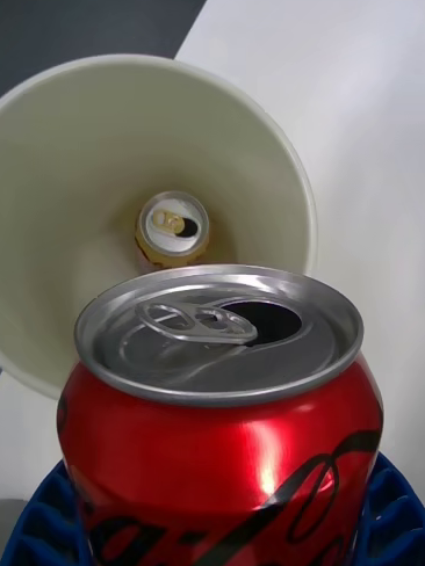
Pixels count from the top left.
What's the range from the camera to the pale gold-topped can at <172, 226>? Close to 37.2 centimeters.
What's the range from the camera to the green bin at <31, 310>? Close to 32.2 centimeters.
What's the range from the camera to the point at <397, 9>? Close to 61.5 centimeters.
What's the range from the camera to the point at <36, 107>? Close to 28.2 centimeters.
What's the range from the camera to the point at <302, 139>? Close to 55.1 centimeters.
What's the range from the camera to the point at <49, 171>? Close to 33.3 centimeters.
